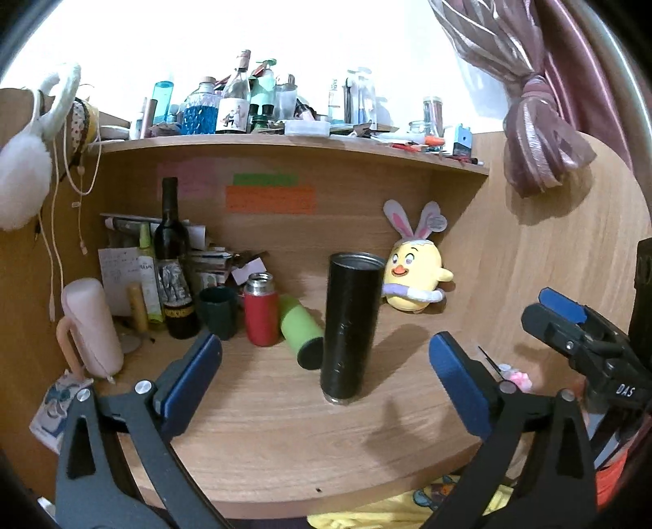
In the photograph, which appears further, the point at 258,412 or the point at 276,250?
the point at 276,250

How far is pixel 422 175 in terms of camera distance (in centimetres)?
61.7

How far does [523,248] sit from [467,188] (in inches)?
8.02

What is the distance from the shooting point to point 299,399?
31.9 cm

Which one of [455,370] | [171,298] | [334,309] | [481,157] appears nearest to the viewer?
[455,370]

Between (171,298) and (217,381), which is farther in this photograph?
(171,298)

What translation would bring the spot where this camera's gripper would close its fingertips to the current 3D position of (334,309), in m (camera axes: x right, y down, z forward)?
(0.010, 0.015, 0.140)

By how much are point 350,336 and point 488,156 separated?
46.0cm

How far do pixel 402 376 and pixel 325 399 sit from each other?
0.139 m

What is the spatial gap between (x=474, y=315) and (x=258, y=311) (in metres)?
0.449

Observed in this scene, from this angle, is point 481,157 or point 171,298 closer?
point 171,298

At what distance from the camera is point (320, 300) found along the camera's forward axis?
0.625 m

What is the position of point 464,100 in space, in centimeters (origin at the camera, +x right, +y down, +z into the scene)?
(37.3, -44.1, 48.8)

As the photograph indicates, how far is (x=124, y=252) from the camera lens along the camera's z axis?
1.182 ft

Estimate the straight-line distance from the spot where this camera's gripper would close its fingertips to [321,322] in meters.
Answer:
0.409

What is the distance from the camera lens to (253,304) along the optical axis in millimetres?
399

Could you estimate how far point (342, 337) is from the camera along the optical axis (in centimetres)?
27.5

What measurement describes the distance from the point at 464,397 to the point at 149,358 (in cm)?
45.9

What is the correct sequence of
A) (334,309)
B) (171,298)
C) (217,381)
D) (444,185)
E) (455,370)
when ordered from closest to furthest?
(455,370) → (334,309) → (217,381) → (171,298) → (444,185)

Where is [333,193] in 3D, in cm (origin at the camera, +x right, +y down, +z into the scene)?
(1.9, -17.2, 58.4)

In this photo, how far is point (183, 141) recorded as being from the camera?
0.944 feet

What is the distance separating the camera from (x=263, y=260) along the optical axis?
0.596m

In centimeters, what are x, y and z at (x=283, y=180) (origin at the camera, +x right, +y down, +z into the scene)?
(-9.8, -19.5, 54.8)

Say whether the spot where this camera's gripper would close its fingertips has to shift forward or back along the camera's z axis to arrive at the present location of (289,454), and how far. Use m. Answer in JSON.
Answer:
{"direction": "forward", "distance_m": 0.098}

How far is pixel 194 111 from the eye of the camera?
0.300 metres

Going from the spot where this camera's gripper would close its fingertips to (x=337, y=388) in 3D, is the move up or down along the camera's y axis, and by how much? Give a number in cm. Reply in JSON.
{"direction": "down", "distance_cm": 12.8}

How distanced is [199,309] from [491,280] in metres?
0.570
